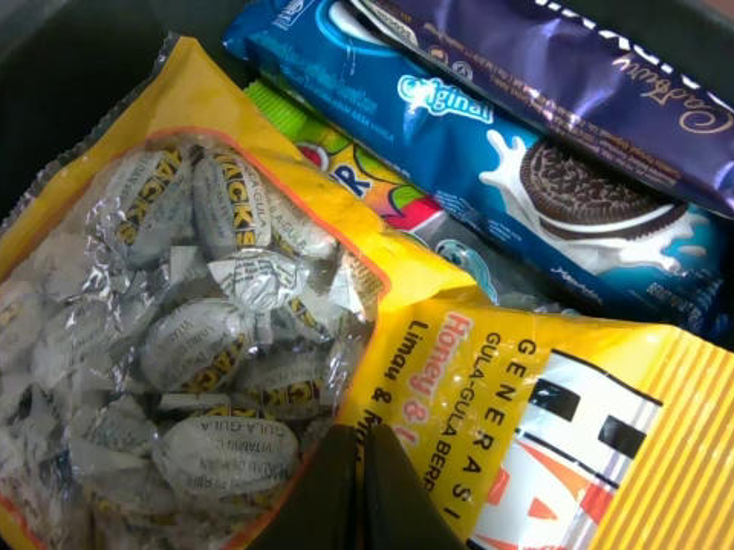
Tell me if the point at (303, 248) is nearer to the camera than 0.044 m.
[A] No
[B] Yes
A
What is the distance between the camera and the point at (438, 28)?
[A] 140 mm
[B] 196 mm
A
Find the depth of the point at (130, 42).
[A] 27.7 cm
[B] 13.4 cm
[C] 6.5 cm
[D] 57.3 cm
B
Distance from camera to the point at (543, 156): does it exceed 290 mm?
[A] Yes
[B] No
B
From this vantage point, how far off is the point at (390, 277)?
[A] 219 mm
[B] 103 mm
B
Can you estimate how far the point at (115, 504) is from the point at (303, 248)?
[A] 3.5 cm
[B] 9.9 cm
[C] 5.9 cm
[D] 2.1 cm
C
